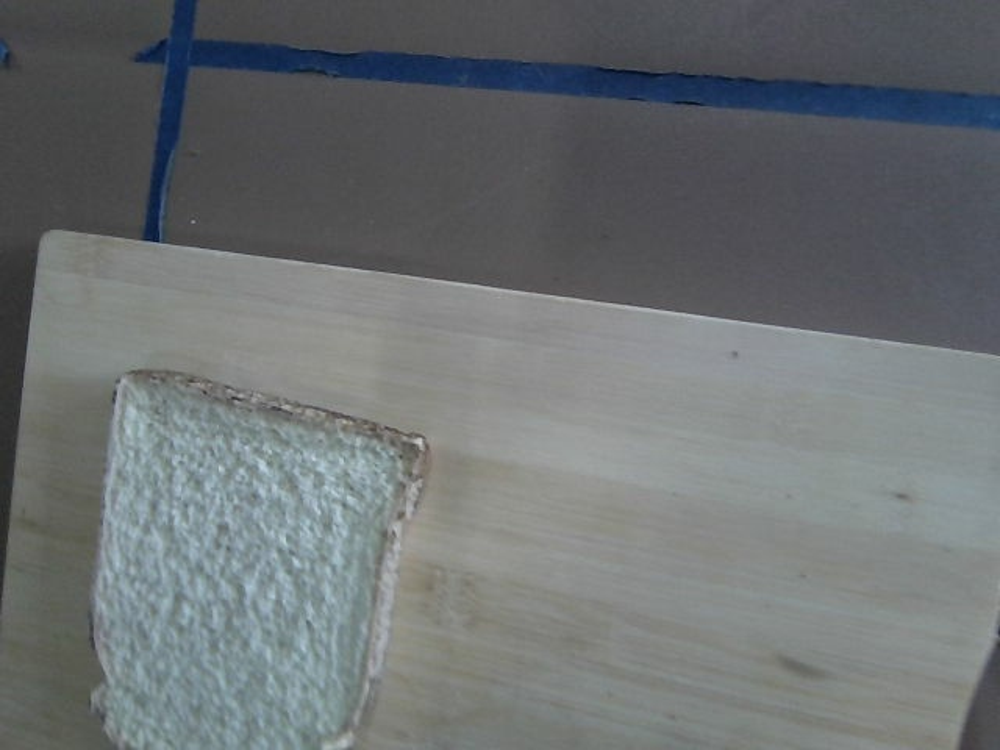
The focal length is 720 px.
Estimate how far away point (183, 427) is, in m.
0.248
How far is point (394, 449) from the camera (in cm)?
23.3
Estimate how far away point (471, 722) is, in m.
0.240
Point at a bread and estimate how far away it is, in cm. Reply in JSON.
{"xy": [258, 508], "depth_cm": 24.2}
